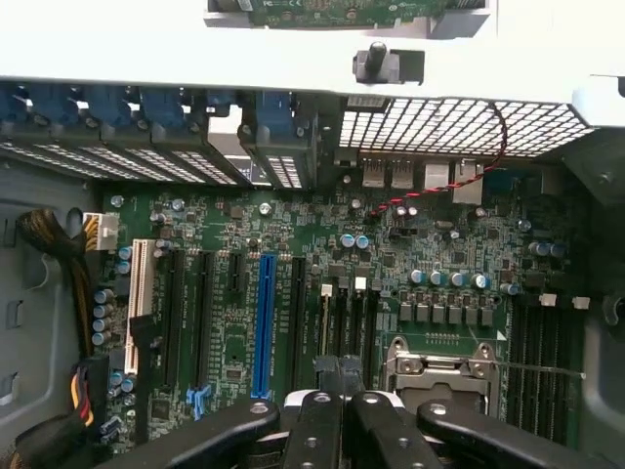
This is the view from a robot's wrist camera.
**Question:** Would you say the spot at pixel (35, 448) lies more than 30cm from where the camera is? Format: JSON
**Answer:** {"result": false}

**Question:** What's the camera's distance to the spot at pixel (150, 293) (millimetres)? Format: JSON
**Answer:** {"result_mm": 253}

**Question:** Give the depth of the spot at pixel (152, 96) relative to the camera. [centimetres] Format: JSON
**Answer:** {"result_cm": 13.3}

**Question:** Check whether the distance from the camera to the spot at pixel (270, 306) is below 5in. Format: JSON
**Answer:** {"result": false}

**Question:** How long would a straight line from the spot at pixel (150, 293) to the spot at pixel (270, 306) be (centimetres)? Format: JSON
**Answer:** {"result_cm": 8.0}

